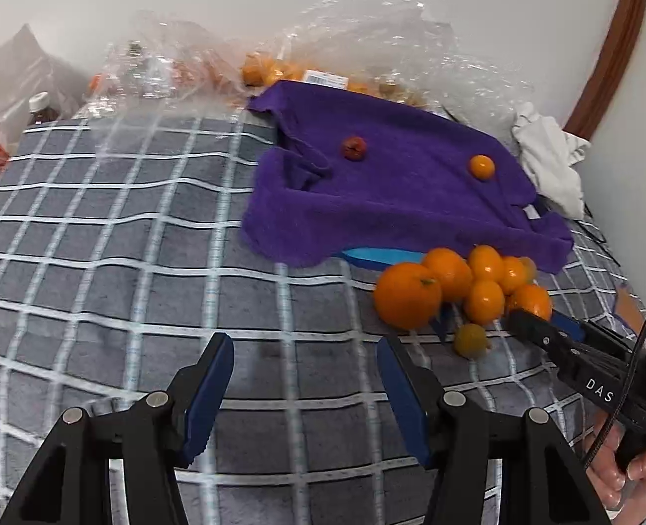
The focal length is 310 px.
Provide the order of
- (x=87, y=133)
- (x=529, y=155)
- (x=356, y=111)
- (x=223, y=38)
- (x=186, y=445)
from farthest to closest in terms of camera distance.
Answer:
(x=529, y=155) → (x=223, y=38) → (x=356, y=111) → (x=87, y=133) → (x=186, y=445)

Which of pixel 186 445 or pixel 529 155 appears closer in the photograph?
pixel 186 445

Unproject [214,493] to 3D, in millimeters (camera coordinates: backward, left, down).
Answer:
(-103, 48, 106)

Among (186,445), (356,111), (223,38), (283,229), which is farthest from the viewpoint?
(223,38)

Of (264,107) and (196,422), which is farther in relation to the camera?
(264,107)

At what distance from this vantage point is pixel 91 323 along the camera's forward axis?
13.2 centimetres

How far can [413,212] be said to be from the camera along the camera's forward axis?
204 mm

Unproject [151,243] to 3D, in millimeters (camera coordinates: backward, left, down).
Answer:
(-174, 110, -12)

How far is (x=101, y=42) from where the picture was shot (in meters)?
0.299

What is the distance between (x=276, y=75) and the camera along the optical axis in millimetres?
353

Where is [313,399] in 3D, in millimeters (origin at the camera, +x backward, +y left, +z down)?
(-145, 4, 70)

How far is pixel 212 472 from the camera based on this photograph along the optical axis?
0.358ft

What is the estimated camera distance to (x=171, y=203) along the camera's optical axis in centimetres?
19.6

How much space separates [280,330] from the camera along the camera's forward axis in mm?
164

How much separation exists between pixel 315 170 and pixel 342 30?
290 mm

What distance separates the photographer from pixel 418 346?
18.0cm

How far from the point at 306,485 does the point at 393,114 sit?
37.6 centimetres

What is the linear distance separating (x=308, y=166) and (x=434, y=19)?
407 mm

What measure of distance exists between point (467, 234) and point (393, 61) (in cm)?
33.2

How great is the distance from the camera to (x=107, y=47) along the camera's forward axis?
0.310m

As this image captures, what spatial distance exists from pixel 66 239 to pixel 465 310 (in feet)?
0.947

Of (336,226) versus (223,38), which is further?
(223,38)

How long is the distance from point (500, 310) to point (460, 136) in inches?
10.92
